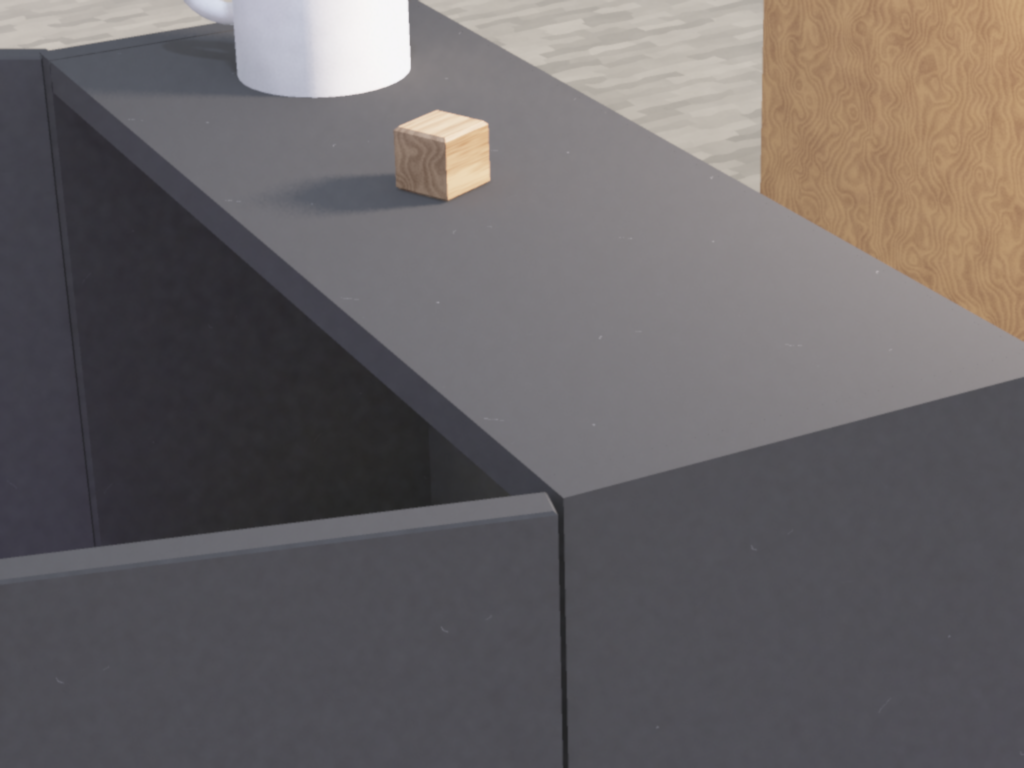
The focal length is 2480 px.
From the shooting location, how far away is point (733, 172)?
3.672 m

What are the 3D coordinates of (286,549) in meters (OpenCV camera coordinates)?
(-0.063, 0.047, 0.699)

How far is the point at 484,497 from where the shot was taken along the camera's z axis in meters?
1.235

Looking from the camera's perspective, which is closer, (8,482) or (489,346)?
(489,346)

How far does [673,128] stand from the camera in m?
3.856

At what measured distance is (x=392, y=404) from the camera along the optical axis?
1.267 metres

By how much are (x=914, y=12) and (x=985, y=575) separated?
0.812m

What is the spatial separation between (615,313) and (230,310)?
40.1 cm

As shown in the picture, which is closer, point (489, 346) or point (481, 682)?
point (481, 682)

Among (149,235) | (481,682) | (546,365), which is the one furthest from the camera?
(149,235)

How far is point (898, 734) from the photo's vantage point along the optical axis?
0.820 meters

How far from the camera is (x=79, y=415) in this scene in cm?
119.5

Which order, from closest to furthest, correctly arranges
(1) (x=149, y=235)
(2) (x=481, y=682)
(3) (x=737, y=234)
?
(2) (x=481, y=682) → (3) (x=737, y=234) → (1) (x=149, y=235)

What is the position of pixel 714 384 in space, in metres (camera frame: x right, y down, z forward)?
(0.064, 0.000, 0.788)

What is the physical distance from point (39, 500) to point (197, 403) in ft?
0.300

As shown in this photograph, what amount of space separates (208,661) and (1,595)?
0.062 metres

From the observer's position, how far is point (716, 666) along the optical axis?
2.530ft

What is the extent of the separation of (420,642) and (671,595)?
0.269 ft

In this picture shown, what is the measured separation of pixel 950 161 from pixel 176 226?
58.9cm

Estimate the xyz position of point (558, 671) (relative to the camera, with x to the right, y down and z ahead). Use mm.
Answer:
(14, 85, 735)

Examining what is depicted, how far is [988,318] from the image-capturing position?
1.571 metres

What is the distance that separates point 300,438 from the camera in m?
1.249

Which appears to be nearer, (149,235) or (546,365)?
(546,365)
